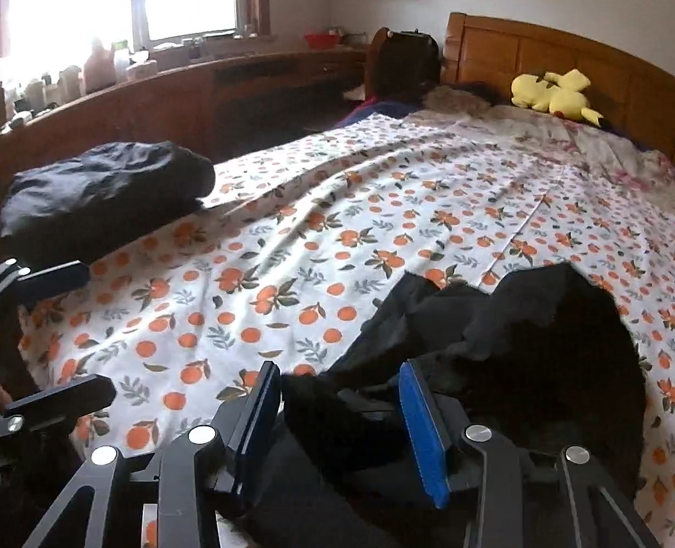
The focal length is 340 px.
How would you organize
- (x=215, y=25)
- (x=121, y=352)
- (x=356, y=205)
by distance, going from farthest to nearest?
(x=215, y=25)
(x=356, y=205)
(x=121, y=352)

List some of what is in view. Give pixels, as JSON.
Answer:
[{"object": "crumpled black garment", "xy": [538, 350]}]

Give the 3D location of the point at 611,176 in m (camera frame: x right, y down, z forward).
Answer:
(0.902, -0.331, 0.828)

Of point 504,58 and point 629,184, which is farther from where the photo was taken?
point 504,58

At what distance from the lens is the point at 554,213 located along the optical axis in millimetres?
582

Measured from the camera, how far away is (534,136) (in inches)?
43.65

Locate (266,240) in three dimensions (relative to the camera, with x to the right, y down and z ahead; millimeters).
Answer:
(-103, -49, 490)

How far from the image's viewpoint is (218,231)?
502 mm

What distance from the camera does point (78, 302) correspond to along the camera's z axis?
35.0 centimetres

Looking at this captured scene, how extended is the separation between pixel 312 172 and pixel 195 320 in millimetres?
397

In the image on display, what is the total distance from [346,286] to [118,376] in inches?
10.64

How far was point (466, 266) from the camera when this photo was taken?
43.9cm

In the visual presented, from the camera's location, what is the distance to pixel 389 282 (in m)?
0.409

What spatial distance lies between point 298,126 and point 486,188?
100.6 centimetres

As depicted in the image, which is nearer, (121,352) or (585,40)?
(121,352)

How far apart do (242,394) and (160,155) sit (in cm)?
43.0

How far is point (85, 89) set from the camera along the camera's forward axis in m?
0.925

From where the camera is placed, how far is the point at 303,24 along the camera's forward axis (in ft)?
5.885
